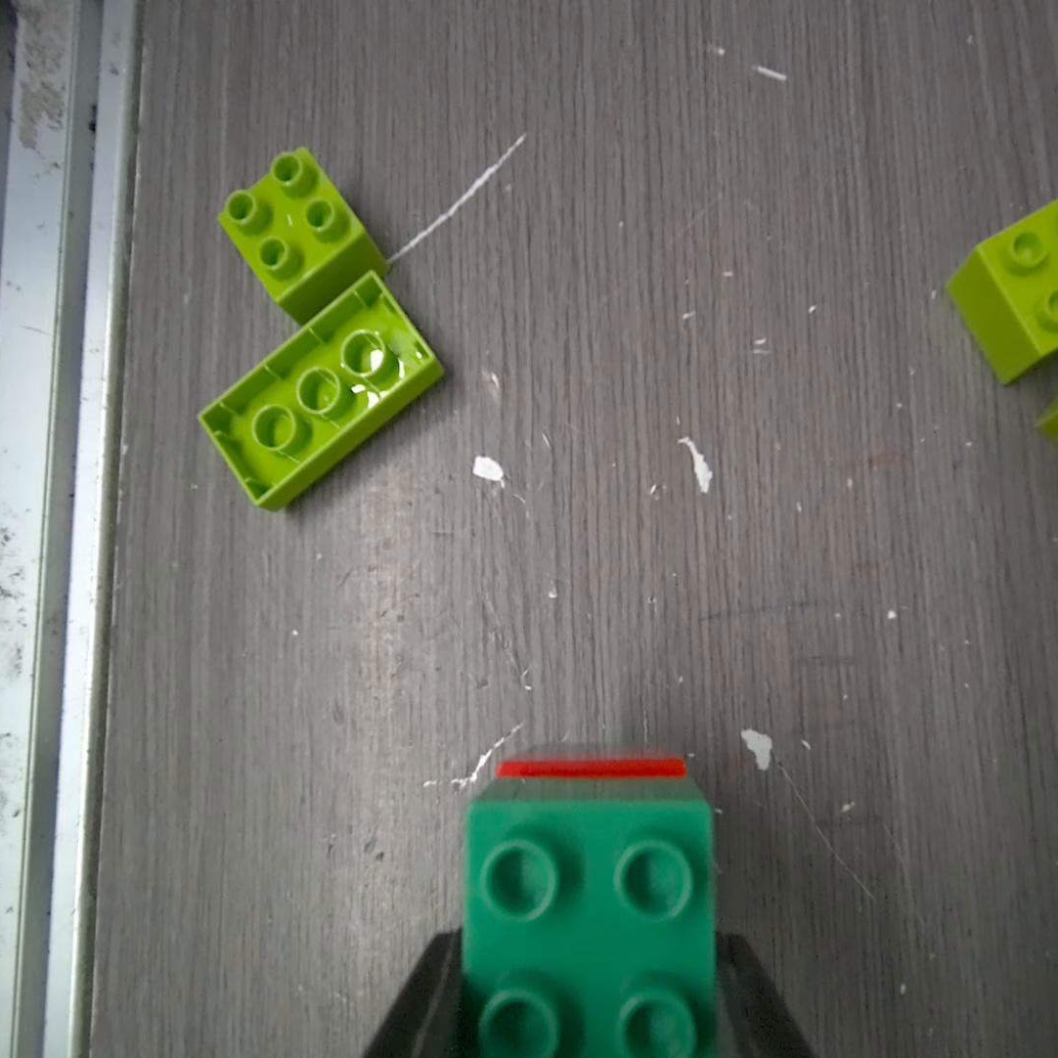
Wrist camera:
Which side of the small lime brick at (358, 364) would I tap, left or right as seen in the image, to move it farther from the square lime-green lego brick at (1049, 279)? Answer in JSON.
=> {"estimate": "right"}
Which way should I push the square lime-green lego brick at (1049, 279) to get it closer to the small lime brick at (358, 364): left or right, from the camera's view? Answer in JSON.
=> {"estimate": "left"}
